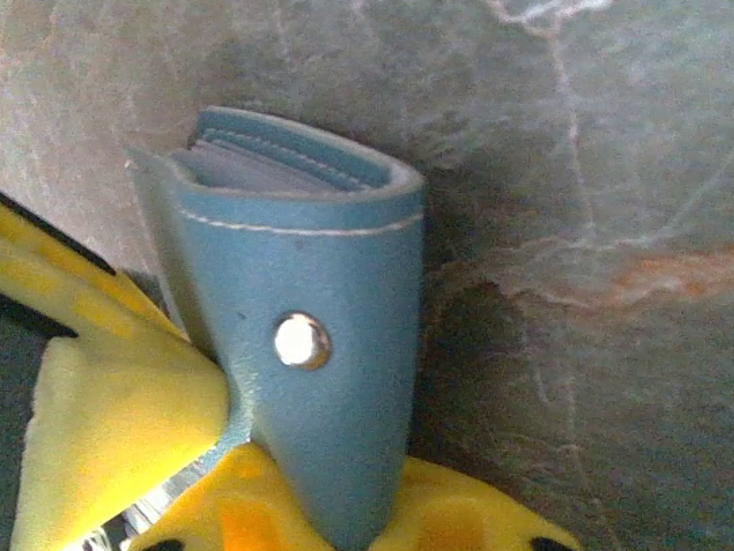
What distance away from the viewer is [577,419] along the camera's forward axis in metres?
0.069

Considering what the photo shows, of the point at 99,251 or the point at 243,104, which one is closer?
the point at 243,104

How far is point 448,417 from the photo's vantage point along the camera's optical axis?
0.085m

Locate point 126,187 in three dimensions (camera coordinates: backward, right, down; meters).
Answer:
(-0.134, -0.062, -0.023)

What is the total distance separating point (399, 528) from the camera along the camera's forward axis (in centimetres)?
6.7

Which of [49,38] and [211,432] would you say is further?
[49,38]

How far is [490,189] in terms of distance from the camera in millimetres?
66

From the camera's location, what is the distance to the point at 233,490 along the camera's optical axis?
0.074 metres

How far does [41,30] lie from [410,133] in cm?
12.1

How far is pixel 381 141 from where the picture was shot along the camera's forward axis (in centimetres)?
7.4

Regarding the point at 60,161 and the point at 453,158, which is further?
the point at 60,161

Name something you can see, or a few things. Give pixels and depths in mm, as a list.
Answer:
- card holder (322, 269): 53 mm

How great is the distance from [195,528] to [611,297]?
57 mm

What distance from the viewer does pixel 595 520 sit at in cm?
7.2

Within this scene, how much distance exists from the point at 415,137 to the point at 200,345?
0.058 meters

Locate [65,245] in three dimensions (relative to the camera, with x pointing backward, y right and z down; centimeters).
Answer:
(-10.0, -5.9, -0.6)

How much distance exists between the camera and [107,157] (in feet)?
0.445
